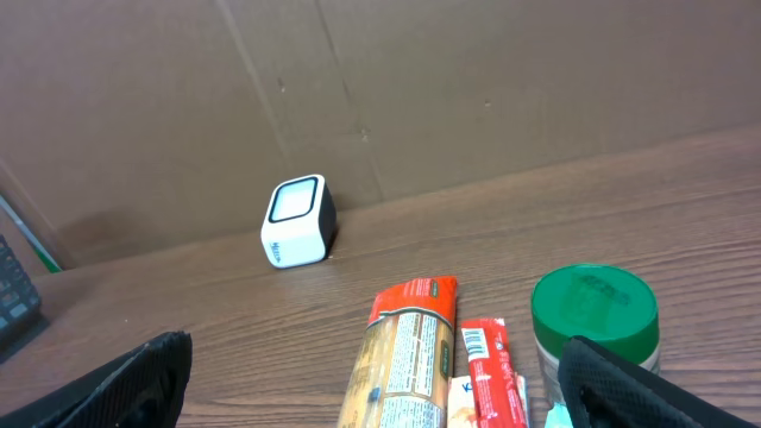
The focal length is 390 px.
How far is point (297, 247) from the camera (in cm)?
53.6
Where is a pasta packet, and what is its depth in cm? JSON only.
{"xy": [404, 356], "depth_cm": 28.6}
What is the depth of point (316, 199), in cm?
55.5
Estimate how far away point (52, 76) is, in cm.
68.1
